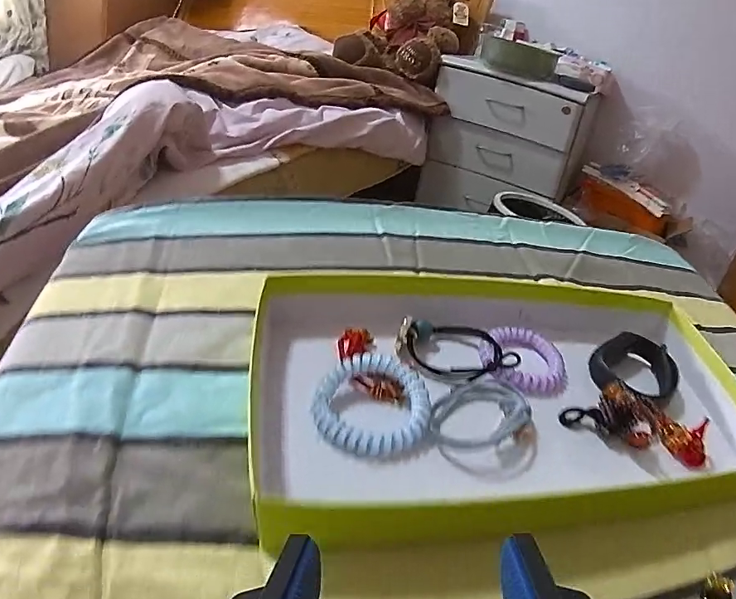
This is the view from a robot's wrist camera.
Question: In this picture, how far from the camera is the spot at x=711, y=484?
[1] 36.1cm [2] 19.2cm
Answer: 2

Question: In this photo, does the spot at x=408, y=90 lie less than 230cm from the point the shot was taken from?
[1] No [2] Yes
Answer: 2

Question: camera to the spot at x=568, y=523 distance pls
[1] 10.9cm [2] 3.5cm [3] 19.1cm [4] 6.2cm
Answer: 3

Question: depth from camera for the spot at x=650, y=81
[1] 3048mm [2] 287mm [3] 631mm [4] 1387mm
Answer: 4

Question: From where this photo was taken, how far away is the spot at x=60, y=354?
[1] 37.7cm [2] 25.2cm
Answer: 2

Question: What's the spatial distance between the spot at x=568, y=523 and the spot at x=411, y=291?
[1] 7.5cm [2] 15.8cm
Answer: 2

